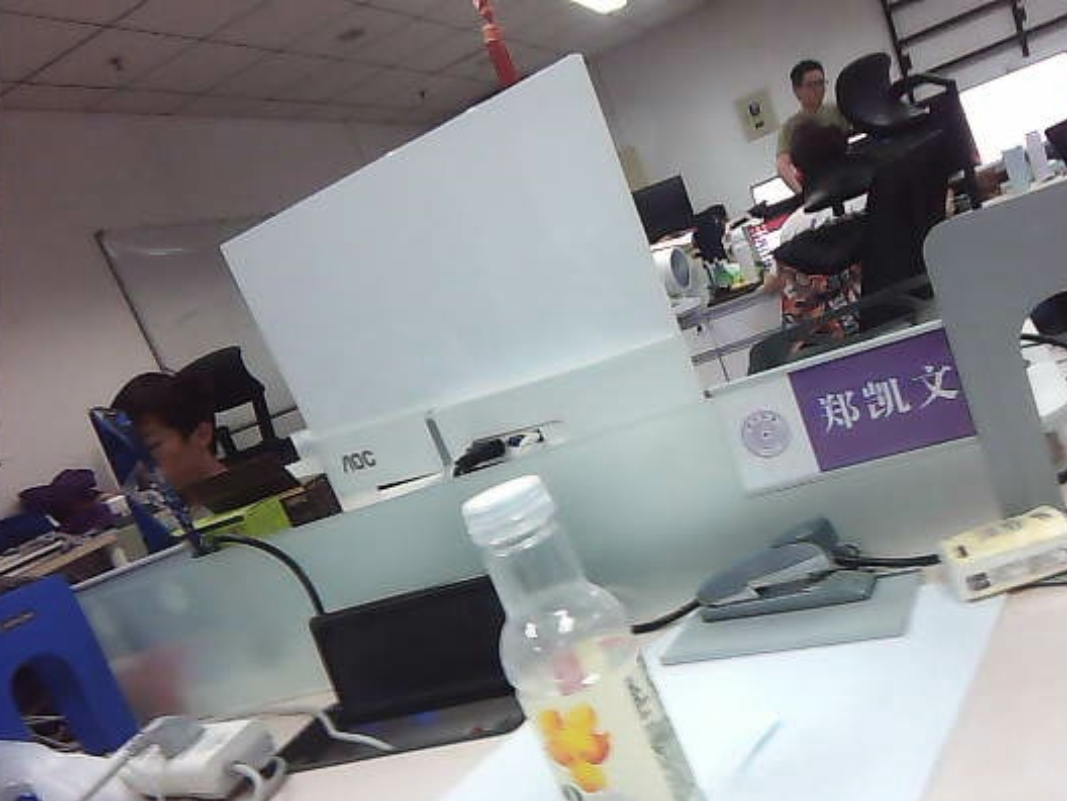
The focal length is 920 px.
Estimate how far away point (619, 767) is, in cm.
42.4
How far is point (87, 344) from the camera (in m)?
4.347
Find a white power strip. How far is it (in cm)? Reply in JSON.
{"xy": [197, 773], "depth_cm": 71.4}
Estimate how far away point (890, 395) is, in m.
0.642
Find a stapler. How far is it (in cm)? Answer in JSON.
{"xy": [793, 575], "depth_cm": 66.8}
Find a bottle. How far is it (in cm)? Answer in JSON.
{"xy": [568, 652], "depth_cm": 41.5}
